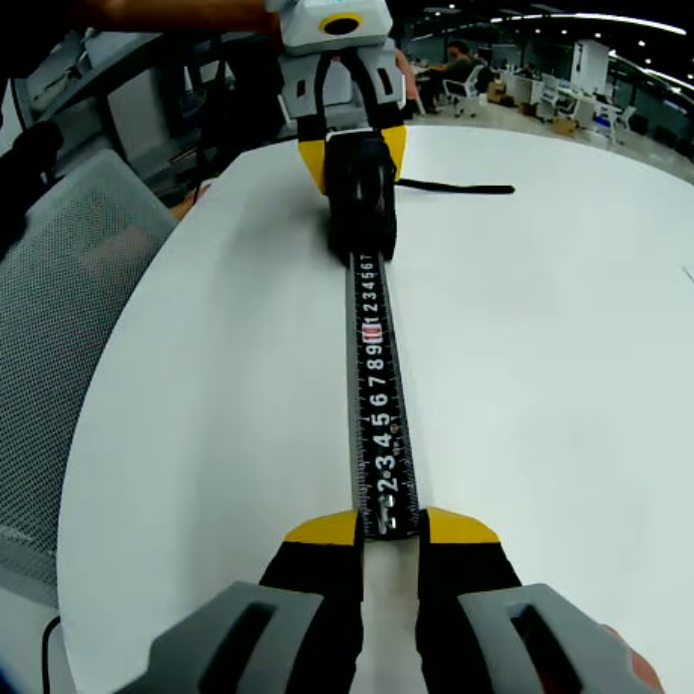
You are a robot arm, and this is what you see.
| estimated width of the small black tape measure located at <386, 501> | 0.024 metres |
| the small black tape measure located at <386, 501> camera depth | 0.119 metres |
